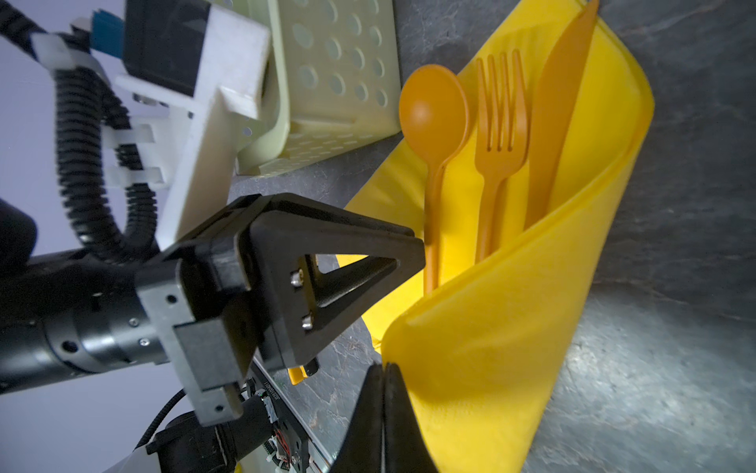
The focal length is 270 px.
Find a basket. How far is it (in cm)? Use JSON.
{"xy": [329, 110], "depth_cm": 12.2}
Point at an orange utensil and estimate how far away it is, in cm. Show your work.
Pixel: (502, 122)
Endpoints: (475, 155), (525, 156)
Size in pixels = √((525 - 475)² + (156 - 155)²) = 50 px
Real size ≈ 2.2 cm
Distance = focal length · real size / size in pixels = 270 · 2.2 / 50 = 11.9 cm
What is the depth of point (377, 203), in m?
0.191
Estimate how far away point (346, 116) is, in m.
0.130
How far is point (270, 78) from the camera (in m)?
0.108
